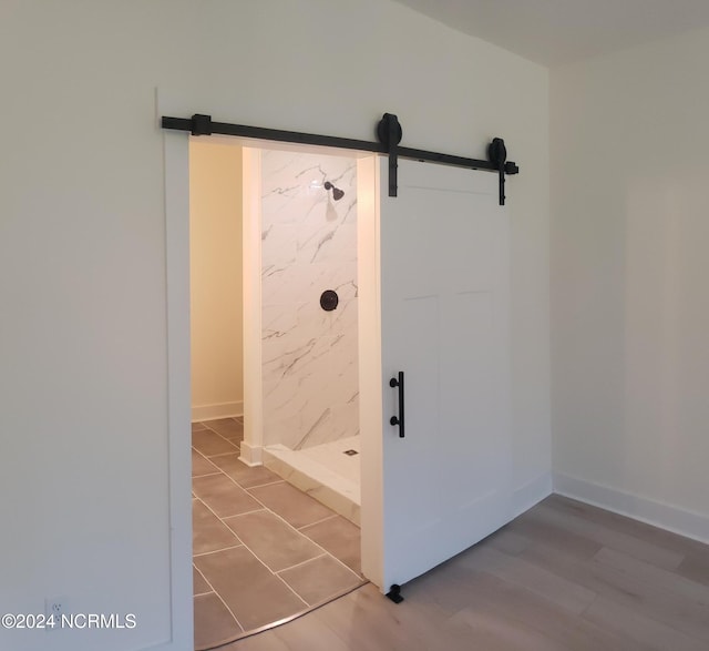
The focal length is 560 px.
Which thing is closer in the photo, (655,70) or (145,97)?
(145,97)

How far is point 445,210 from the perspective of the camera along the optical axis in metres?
2.79

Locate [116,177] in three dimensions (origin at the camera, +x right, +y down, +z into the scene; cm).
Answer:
(-81, -50, 192)

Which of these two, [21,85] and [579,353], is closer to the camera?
[21,85]

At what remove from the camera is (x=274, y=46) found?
2225mm

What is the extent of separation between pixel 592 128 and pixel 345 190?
5.70ft

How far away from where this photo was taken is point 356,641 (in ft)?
7.37

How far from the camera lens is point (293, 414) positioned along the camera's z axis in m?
4.33

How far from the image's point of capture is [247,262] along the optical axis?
14.0 feet

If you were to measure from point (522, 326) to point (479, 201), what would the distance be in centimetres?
88

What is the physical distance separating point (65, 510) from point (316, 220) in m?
2.88

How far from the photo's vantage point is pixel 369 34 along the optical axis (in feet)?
8.27

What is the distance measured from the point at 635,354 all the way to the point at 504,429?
0.91 metres

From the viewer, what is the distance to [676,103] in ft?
10.0

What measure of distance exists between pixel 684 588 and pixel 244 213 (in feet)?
11.7

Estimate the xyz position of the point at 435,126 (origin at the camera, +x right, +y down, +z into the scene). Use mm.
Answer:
(405, -986, 2801)

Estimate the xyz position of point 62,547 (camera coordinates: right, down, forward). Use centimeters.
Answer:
(-97, 74, 187)

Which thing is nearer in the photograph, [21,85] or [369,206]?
[21,85]

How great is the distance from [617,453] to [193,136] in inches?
116

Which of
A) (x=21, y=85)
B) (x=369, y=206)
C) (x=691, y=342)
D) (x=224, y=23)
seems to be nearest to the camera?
(x=21, y=85)

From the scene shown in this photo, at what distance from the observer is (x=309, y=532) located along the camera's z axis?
3.19 m

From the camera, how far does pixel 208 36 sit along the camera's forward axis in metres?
2.07

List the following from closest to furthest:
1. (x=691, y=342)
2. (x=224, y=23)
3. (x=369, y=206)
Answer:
(x=224, y=23) → (x=369, y=206) → (x=691, y=342)
